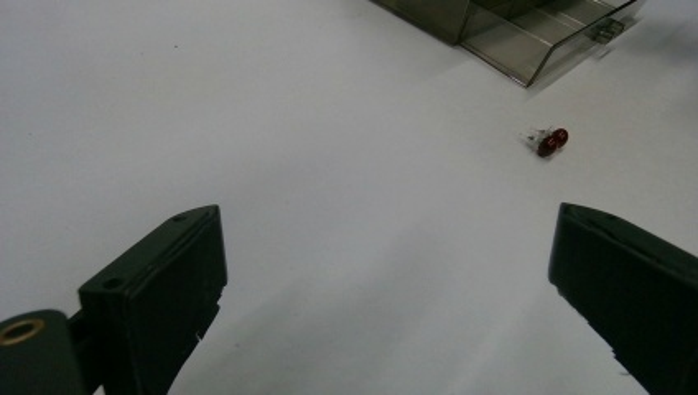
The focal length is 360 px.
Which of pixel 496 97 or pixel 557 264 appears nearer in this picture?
pixel 557 264

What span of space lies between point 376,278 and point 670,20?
0.44 metres

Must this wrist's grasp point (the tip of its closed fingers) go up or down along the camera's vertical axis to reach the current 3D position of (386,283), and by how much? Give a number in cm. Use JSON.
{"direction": "down", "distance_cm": 2.6}

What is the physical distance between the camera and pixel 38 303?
0.394ft

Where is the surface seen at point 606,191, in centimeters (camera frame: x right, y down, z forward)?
(13.7, -0.3, 18.9)

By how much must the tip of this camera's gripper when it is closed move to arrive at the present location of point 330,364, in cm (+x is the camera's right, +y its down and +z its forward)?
(-1.6, 4.8, 0.5)

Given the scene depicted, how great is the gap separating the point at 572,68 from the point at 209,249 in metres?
0.30

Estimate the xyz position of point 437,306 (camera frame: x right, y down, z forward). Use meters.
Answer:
(0.033, 0.042, 0.136)

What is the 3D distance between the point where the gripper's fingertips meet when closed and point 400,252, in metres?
0.04

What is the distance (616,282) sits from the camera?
7.1 centimetres

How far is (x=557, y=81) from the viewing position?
257mm

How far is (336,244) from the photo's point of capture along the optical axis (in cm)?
14.8

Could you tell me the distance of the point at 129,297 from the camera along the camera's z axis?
0.180 ft

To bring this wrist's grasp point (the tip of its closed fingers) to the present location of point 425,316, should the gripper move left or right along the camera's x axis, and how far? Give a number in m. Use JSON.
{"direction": "right", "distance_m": 0.019}

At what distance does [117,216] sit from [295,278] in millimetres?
78

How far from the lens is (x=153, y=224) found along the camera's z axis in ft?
0.47

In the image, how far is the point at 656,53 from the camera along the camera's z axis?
309mm

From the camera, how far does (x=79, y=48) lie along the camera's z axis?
8.44 inches

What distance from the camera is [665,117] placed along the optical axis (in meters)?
0.24

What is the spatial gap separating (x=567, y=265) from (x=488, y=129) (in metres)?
0.14

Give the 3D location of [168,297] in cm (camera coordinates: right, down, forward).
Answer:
(-3.3, 1.8, 6.5)

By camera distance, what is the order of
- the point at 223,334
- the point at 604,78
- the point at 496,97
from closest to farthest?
the point at 223,334 → the point at 496,97 → the point at 604,78

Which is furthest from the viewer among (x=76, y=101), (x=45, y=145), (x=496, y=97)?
(x=496, y=97)

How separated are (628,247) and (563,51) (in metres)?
0.23

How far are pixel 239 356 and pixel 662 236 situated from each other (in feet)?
0.66

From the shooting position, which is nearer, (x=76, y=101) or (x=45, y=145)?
(x=45, y=145)

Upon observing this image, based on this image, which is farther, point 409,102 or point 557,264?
point 409,102
